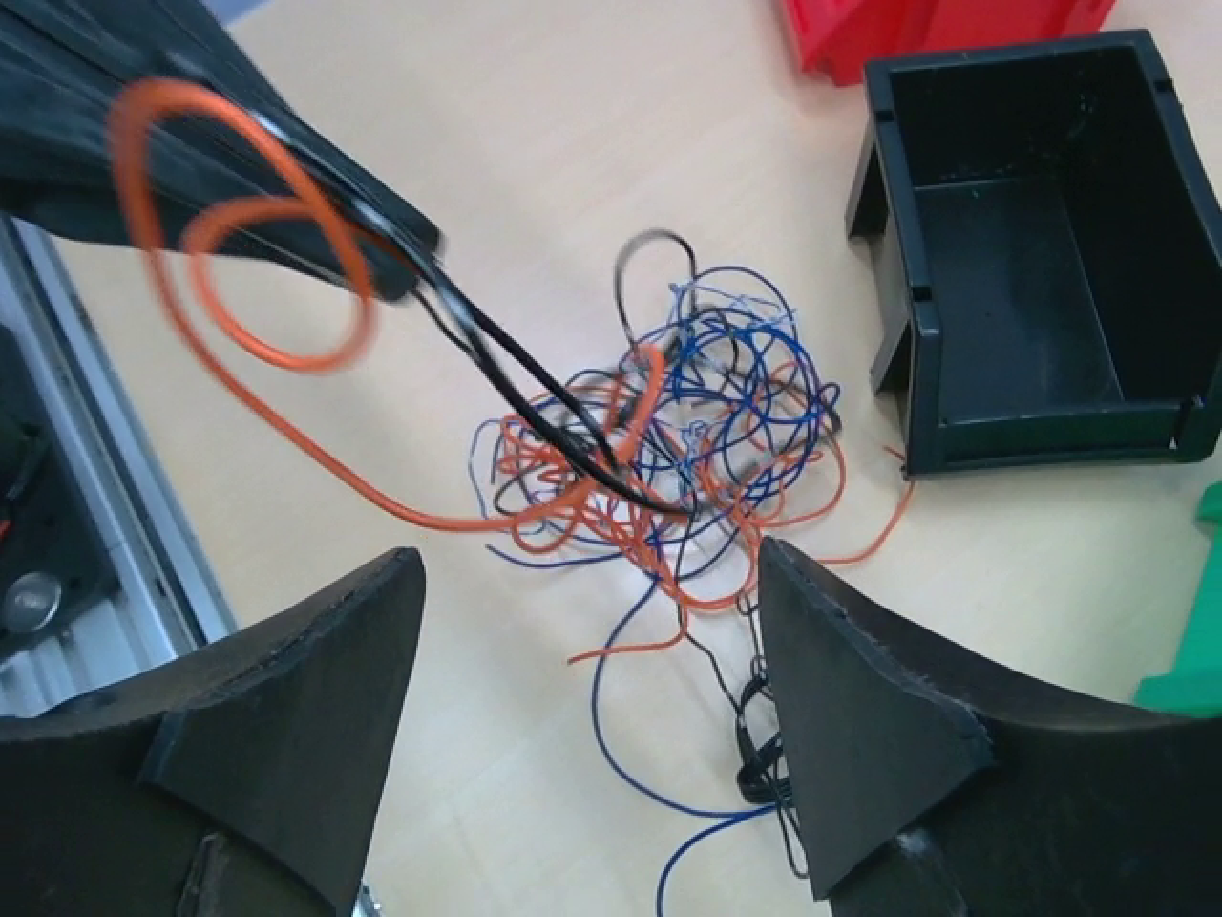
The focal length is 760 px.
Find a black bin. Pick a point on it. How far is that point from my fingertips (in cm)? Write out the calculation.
Where the fingertips would meet: pixel (588, 561), depth ≈ 14.9 cm
Black bin: pixel (1033, 205), depth ≈ 37.9 cm
Forward = object depth - fingertip depth = 37.9 - 14.9 = 23.0 cm
Right of the fingertips ≈ 21.8 cm
Down from the fingertips ≈ -15.0 cm
Total distance = √(forward² + right² + down²) = √(23.0² + 21.8² + (-15.0)²) = 35.1 cm
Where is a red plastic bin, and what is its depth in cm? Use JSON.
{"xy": [837, 37], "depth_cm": 38.4}
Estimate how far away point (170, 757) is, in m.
0.064
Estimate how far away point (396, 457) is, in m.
0.377
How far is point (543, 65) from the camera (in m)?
0.462
